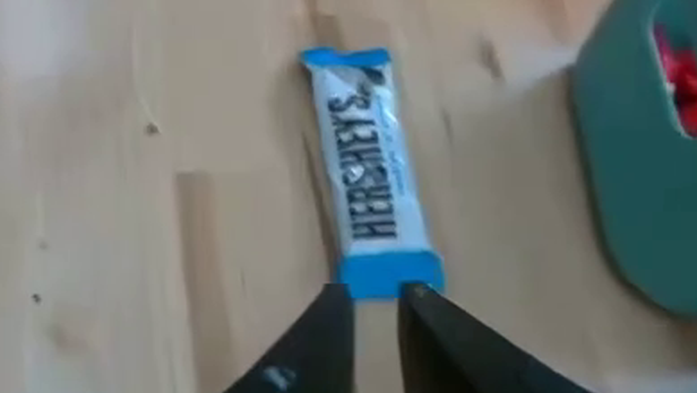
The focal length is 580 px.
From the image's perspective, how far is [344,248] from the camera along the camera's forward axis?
182 millimetres

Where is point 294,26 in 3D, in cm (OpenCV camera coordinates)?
(-2.0, -6.4, 22.2)

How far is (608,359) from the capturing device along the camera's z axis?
197mm

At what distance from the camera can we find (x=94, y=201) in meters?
0.17

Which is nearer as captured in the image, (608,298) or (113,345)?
(113,345)

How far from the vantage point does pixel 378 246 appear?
0.596ft

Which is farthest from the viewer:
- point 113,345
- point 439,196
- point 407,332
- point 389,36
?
point 389,36

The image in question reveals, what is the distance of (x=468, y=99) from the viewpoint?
0.23 meters

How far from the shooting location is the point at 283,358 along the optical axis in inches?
2.92

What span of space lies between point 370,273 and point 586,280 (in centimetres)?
8.3

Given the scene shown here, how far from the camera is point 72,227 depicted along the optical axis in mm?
168

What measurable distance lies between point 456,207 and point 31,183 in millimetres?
136

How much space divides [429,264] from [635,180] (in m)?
0.07

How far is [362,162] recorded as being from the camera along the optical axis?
0.638ft

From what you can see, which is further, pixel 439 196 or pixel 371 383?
pixel 439 196

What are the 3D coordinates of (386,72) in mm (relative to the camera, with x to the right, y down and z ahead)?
(14, -45, 216)

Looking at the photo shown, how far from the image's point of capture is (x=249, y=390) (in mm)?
65

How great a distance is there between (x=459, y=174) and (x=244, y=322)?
9.3 cm

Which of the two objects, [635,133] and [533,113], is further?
[533,113]

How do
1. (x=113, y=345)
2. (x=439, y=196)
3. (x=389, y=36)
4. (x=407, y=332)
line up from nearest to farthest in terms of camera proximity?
(x=407, y=332) → (x=113, y=345) → (x=439, y=196) → (x=389, y=36)

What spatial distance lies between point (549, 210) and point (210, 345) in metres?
0.13

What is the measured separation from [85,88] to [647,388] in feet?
0.69

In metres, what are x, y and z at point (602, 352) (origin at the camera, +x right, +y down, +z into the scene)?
(0.086, 0.053, 0.198)
